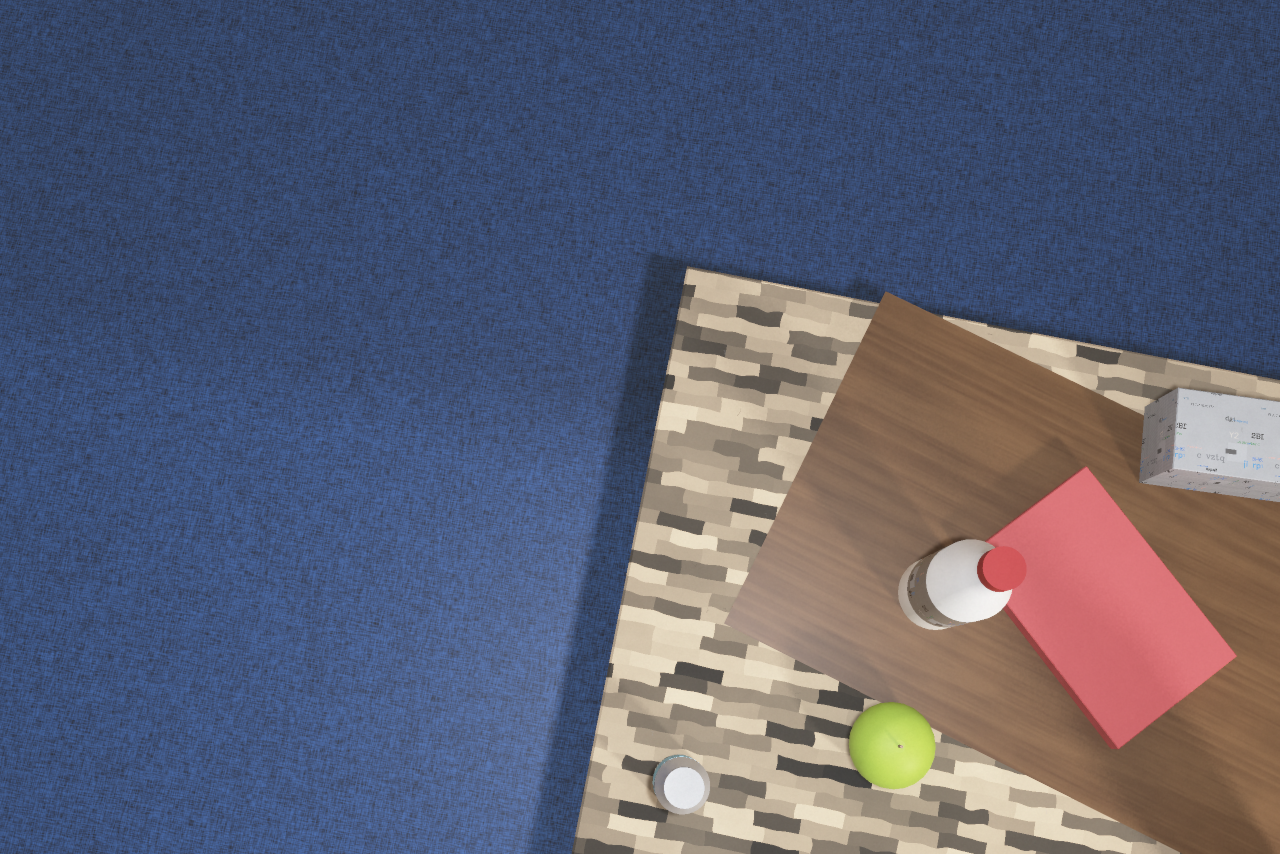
depth from camera for the box @ (1106, 610)
About 1.22 m from the camera.
What is the true 3D distance from the surface at (909, 747) to the box @ (1106, 610)?
It's about 0.21 m.
What depth would a depth sensor at the camera report for the surface at (909, 747)?
About 1.16 m from the camera.
At what distance from the camera does the surface at (139, 566) appear?
Roughly 1.88 m.
What is the distance between the camera and the bottle @ (681, 784)?
Its depth is about 1.11 m.
